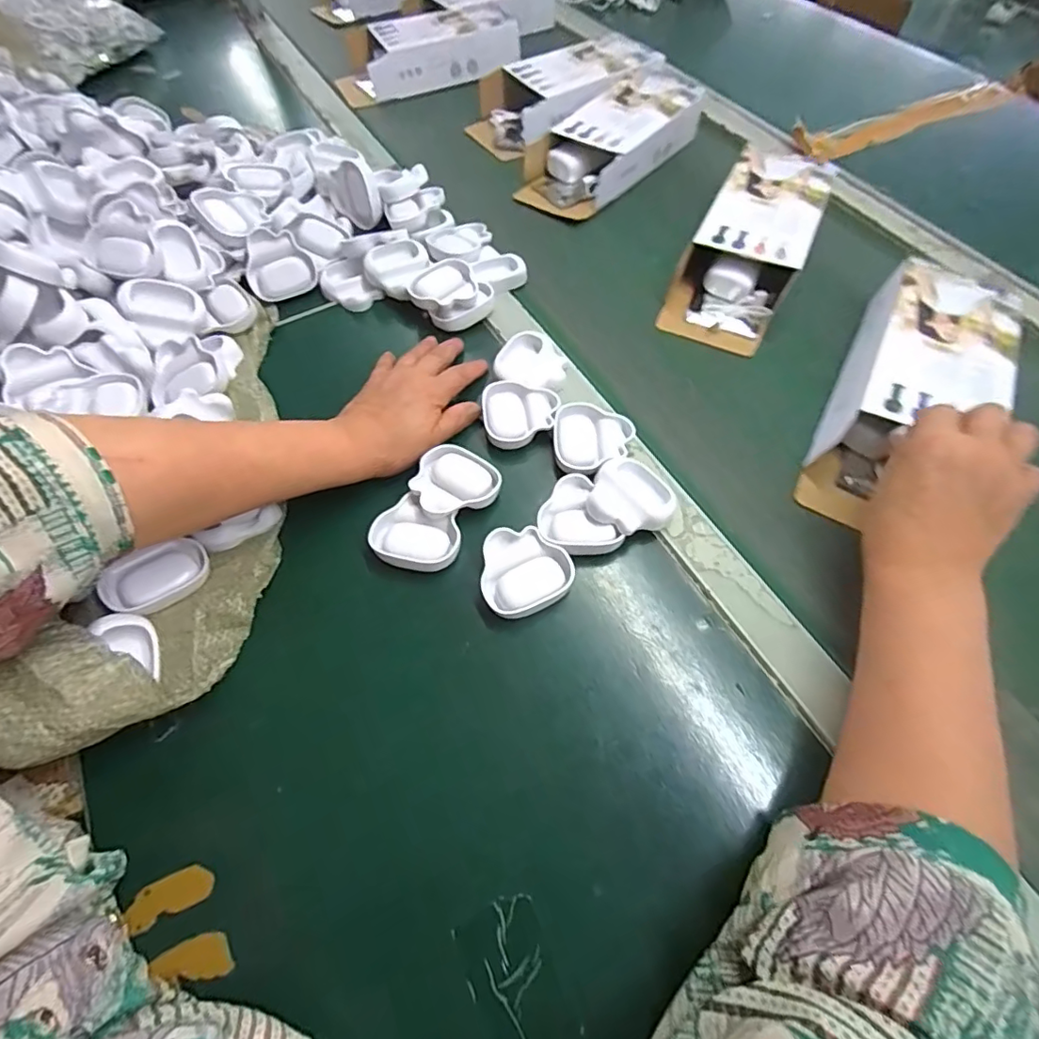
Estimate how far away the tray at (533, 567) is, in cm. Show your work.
Edges: (480, 574), (575, 573)
Actual size ≈ 6.6 cm
Size in the image = √((575 - 480)² + (574 - 573)²) = 95 px
Focal length ≈ 540 px
Depth = focal length × actual size / size in the image = 540 × 6.6 / 95 = 37.5 cm
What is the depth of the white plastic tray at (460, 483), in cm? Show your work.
Edges: (408, 480), (501, 480)
Actual size ≈ 7.0 cm
Size in the image = 501 - 408 = 93 px
Depth = focal length × actual size / size in the image = 540 × 7.0 / 93 = 40.6 cm
